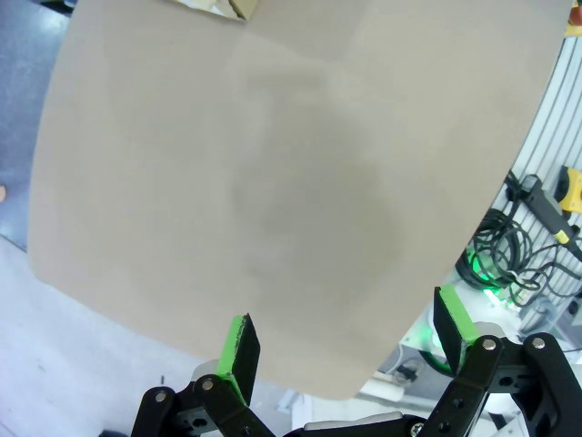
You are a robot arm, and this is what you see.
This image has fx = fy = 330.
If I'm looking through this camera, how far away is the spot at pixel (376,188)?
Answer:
approximately 0.379 m
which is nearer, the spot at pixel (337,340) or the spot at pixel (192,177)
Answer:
the spot at pixel (192,177)
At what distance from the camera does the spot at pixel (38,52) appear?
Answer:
approximately 1.077 m
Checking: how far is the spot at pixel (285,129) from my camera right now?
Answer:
approximately 0.355 m
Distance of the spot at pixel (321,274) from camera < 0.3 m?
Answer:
no
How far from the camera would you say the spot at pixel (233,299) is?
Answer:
approximately 0.436 m
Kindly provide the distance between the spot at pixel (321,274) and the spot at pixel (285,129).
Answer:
approximately 0.187 m
